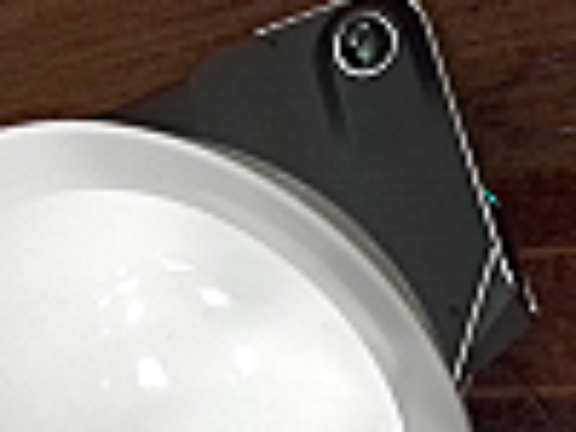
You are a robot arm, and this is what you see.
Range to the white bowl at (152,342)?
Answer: It's 16.1 cm away.
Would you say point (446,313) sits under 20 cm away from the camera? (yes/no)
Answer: no
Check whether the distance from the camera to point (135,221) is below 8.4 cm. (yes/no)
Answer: no
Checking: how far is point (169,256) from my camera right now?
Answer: I'd say 15.7 cm.
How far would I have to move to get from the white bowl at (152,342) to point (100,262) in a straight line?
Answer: The distance is about 2.9 cm.
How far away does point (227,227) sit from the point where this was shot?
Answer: About 14.6 cm.
